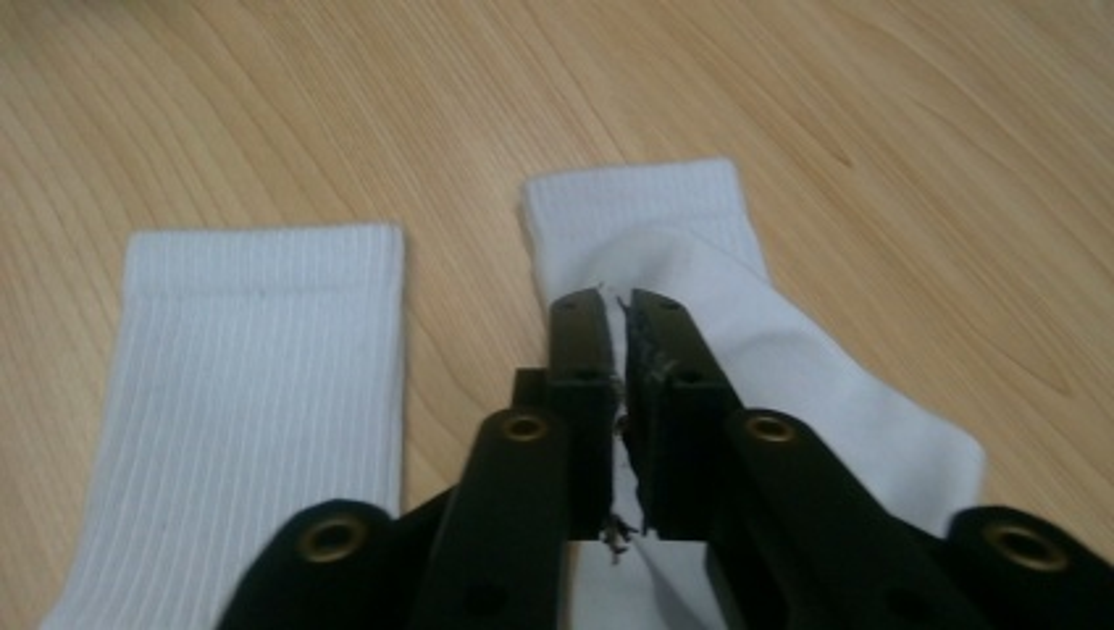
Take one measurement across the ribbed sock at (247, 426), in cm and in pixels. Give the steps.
Real size ≈ 7.2 cm
Edges: (103, 426), (403, 426)
Size in the image = 403 - 103 = 300 px
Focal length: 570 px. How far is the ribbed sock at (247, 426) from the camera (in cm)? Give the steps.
Distance = focal length × real size / size in the image = 570 × 7.2 / 300 = 13.7 cm
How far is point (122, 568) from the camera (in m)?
0.127
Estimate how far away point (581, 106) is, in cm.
19.5
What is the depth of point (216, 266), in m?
0.155
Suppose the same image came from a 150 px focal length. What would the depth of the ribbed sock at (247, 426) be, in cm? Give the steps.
Distance = focal length × real size / size in the image = 150 × 7.2 / 300 = 3.6 cm
